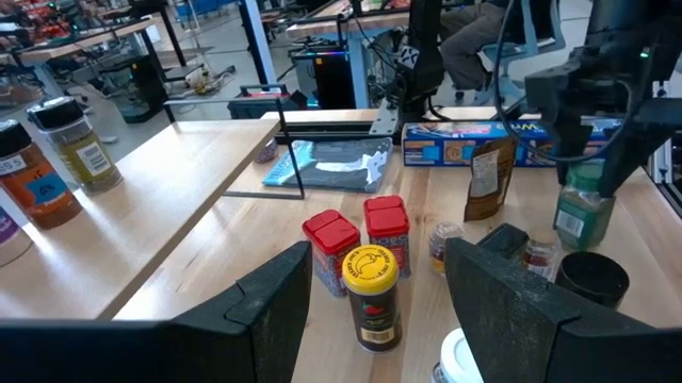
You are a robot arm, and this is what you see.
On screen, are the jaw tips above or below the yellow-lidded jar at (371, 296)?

above

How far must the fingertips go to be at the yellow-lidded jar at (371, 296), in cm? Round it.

20

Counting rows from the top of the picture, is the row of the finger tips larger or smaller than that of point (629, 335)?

smaller

